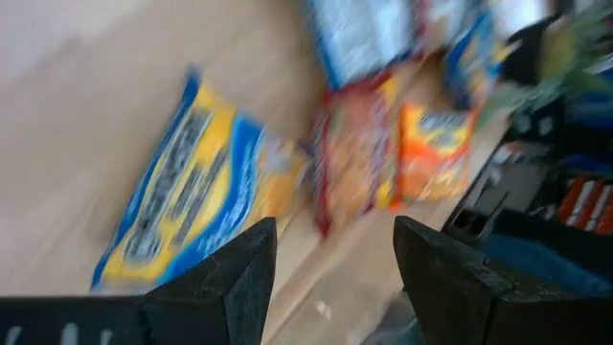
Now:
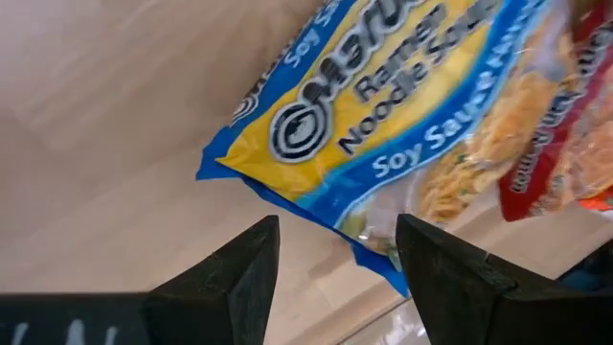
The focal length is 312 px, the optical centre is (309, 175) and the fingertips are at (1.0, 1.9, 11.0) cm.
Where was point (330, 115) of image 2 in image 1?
[158, 232]
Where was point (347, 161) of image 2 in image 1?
[180, 250]
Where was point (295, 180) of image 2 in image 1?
[152, 271]
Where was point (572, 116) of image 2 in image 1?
[324, 175]
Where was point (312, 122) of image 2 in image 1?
[148, 240]
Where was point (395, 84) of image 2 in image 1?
[187, 210]
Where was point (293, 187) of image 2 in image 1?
[149, 275]
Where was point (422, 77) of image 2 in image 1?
[202, 201]
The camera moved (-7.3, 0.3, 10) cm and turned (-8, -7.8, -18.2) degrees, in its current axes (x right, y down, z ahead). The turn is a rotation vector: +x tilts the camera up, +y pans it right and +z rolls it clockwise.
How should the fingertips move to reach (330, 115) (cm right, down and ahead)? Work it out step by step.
Same point in image 1: (158, 232)
Lens distortion: small
Corrected for the turn = (158, 232) rotated by (8, 7.8, 18.2) degrees = (205, 146)
Parallax in x = 205 - 330 = -125 px
Pixels from centre = 205 - 309 = -104 px
Depth = (focal length × move right - pixels from centre × move ahead) / parallax = (312 × (-7.3) - (-104) × 10) / (-125) = (-2277.6 - (-1040)) / (-125) = -1237.6 / (-125) = 9.9 cm
Right of the camera = (x - centre x) × depth / focal length = (330 - 309) × 9.9 / 312 = 0.7 cm
Down from the camera = (y - centre y) × depth / focal length = (115 - 175) × 9.9 / 312 = -1.9 cm
Offset = (right, down, depth) - fingertips = (0.7, -1.9, 9.9) - (1.0, 1.9, 11.0) = (-0.3, -3.8, -1.1) cm
Would the fingertips close on that exact spot? no
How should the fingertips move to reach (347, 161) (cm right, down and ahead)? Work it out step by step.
Same point in image 1: (180, 250)
Lens distortion: small
Corrected for the turn = (180, 250) rotated by (8, 7.8, 18.2) degrees = (219, 169)
Parallax in x = 219 - 347 = -128 px
Pixels from centre = 219 - 309 = -90 px
Depth = (focal length × move right - pixels from centre × move ahead) / parallax = (312 × (-7.3) - (-90) × 10) / (-128) = (-2277.6 - (-900)) / (-128) = -1377.6 / (-128) = 10.8 cm
Right of the camera = (x - centre x) × depth / focal length = (347 - 309) × 10.8 / 312 = 1.3 cm
Down from the camera = (y - centre y) × depth / focal length = (161 - 175) × 10.8 / 312 = -0.5 cm
Offset = (right, down, depth) - fingertips = (1.3, -0.5, 10.8) - (1.0, 1.9, 11.0) = (0.3, -2.4, -0.2) cm
Would the fingertips close on that exact spot? no
